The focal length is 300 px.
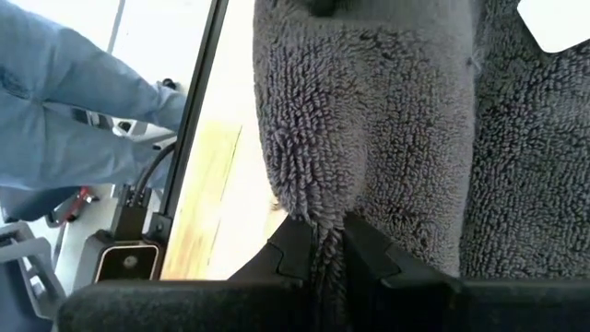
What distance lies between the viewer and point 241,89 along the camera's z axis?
0.254 metres

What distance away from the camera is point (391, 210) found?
0.368 ft

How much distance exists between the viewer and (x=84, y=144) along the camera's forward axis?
2.185 feet

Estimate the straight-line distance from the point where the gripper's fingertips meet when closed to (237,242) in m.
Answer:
0.136

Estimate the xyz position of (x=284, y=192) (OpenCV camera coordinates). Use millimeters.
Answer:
(-3, 8, 94)

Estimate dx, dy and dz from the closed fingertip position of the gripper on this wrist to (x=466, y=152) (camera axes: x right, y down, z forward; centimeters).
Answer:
(5.8, -2.4, 1.0)

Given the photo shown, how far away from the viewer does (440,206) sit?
11.3 centimetres

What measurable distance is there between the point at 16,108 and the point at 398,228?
2.378ft

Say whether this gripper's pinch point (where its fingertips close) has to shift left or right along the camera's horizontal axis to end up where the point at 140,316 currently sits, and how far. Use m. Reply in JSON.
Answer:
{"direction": "left", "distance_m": 0.029}

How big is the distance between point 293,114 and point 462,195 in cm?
7.4

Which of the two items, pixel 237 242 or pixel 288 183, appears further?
pixel 237 242

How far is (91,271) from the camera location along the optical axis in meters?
0.209

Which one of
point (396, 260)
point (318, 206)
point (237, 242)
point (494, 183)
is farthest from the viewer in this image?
point (237, 242)

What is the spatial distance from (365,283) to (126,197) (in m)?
0.223

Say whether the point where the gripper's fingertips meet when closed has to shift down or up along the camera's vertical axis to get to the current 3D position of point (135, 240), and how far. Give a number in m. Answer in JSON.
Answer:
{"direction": "down", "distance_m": 0.040}

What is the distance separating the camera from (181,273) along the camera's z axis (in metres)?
0.245

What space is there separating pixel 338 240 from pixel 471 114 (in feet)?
0.275

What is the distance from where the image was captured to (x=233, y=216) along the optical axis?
9.20 inches

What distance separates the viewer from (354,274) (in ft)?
0.242

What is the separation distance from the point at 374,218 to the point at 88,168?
0.763m

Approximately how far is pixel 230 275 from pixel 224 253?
0.017 meters

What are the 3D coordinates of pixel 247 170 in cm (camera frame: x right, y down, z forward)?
(-3.7, 0.2, 23.7)

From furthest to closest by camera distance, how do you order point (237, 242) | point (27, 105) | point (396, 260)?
point (27, 105) > point (237, 242) > point (396, 260)

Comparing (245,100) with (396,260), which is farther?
(245,100)

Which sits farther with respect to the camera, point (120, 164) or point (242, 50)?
point (120, 164)

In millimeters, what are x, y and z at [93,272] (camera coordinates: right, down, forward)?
(-140, 74, 208)

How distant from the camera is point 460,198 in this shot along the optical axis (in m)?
0.117
